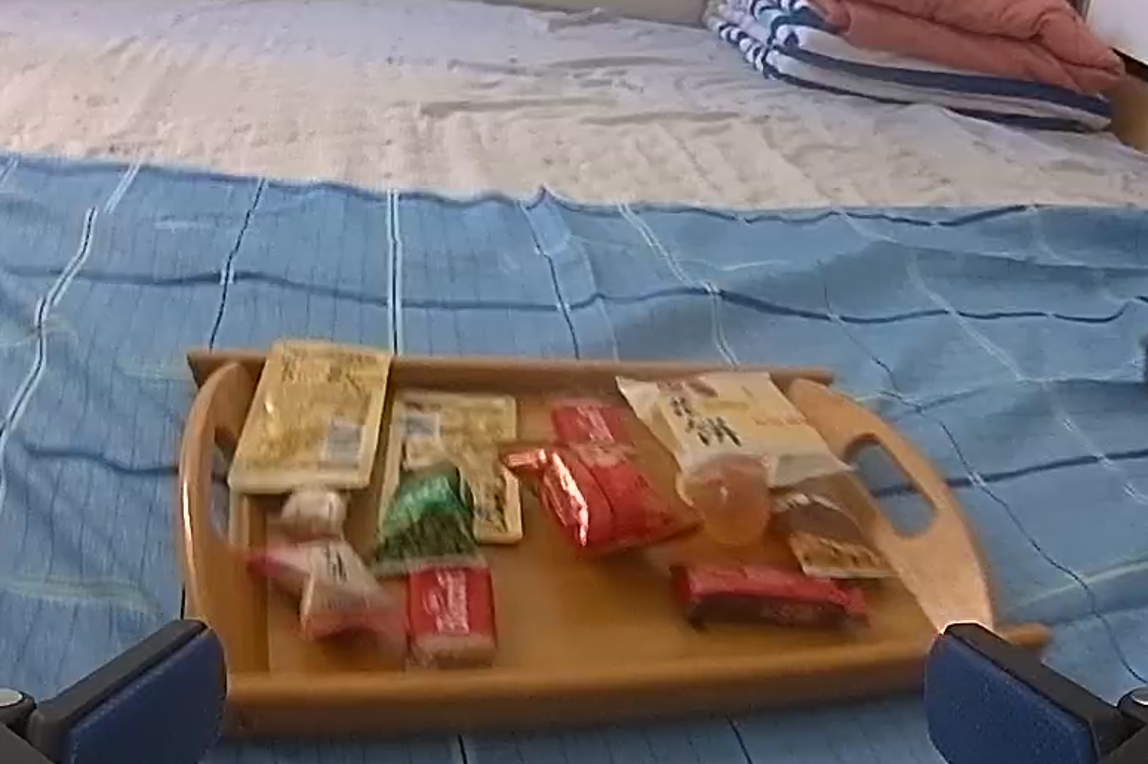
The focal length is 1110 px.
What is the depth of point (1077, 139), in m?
1.479
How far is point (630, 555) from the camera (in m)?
0.503
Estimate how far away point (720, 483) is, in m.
0.510
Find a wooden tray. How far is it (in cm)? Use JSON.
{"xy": [593, 635], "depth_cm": 45.2}
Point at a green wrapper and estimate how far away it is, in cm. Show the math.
Location: (428, 523)
Opposite edges: (379, 526), (472, 507)
Size in the image = √((472 - 379)² + (526 - 507)²) = 95 px
Real size ≈ 4.2 cm
Depth = focal length · real size / size in the image = 1110 · 4.2 / 95 = 49.1 cm
